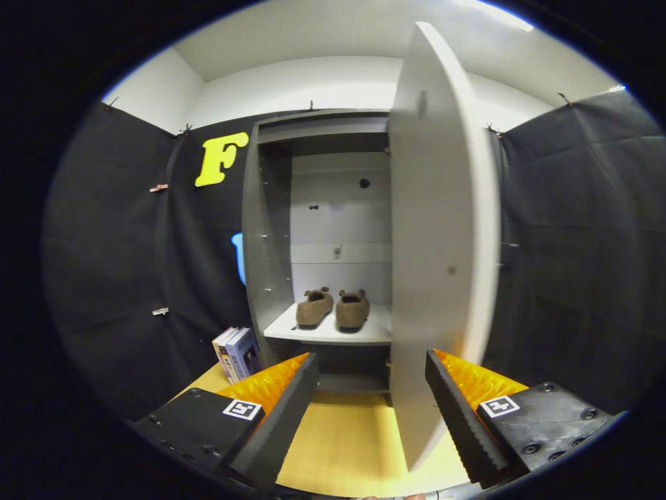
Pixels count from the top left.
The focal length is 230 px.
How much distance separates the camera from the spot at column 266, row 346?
542 mm.
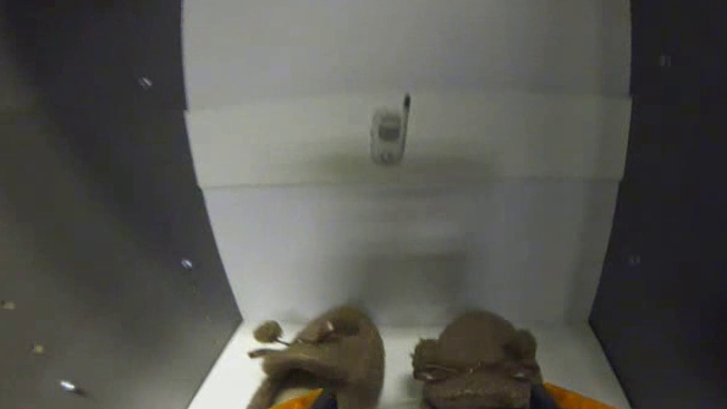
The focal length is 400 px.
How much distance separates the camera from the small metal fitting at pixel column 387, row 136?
283 mm.
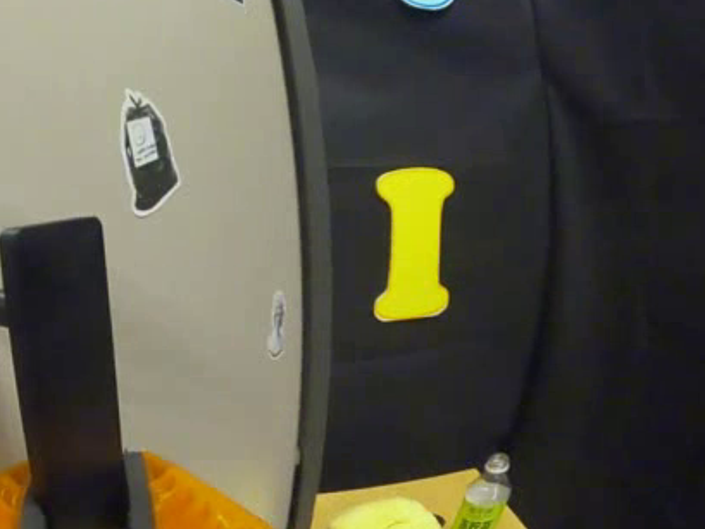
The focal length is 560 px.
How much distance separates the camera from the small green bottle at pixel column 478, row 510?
660 mm.
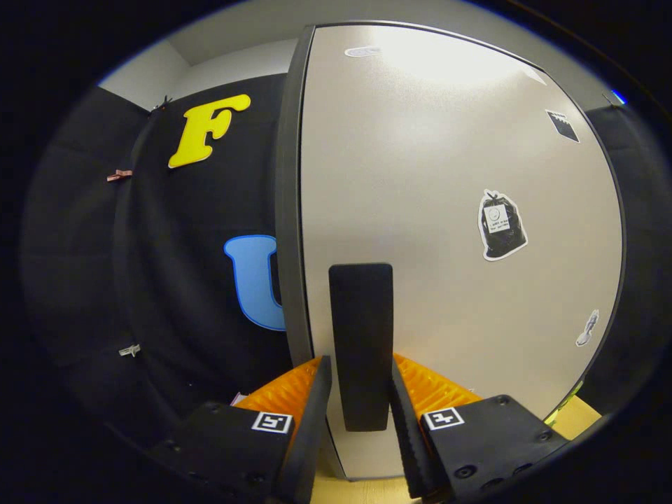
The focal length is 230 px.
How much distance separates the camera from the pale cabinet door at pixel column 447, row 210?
138 mm.
